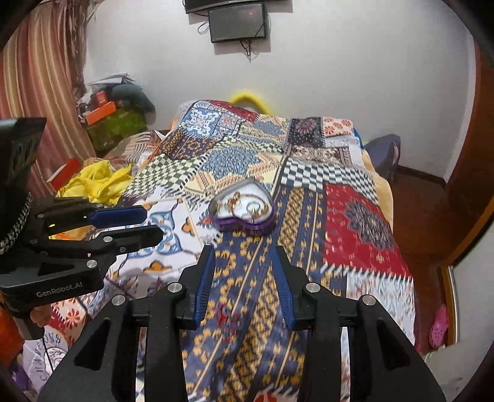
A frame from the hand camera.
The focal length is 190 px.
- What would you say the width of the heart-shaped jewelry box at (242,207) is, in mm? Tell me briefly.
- Width-wise, the heart-shaped jewelry box at (242,207) comes in at 101 mm.
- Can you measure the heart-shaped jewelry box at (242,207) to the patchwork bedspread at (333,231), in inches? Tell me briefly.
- From the heart-shaped jewelry box at (242,207) to the patchwork bedspread at (333,231) it is 5.6 in.
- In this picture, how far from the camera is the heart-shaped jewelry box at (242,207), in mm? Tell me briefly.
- The heart-shaped jewelry box at (242,207) is at a depth of 295 mm.
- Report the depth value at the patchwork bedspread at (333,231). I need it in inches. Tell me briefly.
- The distance from the camera to the patchwork bedspread at (333,231) is 10.0 in.
